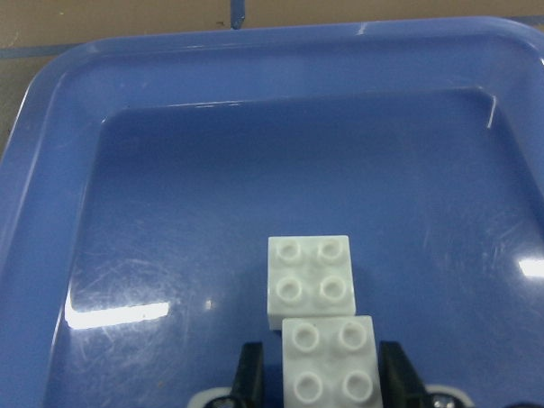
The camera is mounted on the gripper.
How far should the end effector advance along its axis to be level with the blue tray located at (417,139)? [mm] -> 69mm
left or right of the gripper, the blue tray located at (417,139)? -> right
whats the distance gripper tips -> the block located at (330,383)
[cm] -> 2.7cm
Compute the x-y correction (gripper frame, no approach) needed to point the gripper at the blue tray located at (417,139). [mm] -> 54mm to the right, 91mm up
